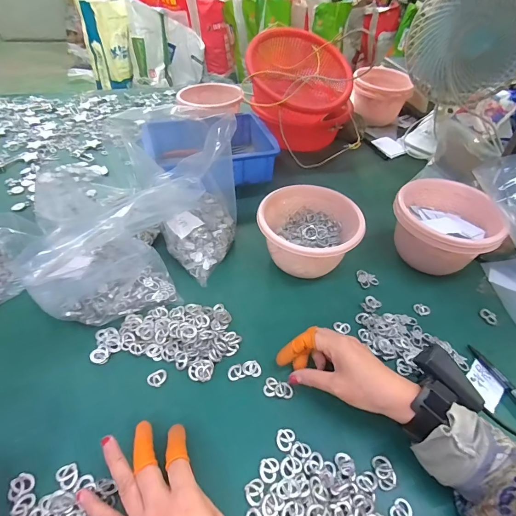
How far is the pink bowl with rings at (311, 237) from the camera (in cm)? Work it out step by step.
Endpoints: (257, 225), (366, 225)
Real span ~ 16.5 cm
Apparent span = 366 - 257 = 109 px
Focal length ~ 340 px
Depth = focal length * real span / apparent span = 340 * 16.5 / 109 = 51.5 cm
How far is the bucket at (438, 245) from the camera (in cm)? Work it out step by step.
Endpoints: (395, 227), (508, 226)
Real span ~ 17.7 cm
Apparent span = sqrt((508 - 395)**2 + (227 - 226)**2) = 113 px
Depth = focal length * real span / apparent span = 340 * 17.7 / 113 = 53.3 cm
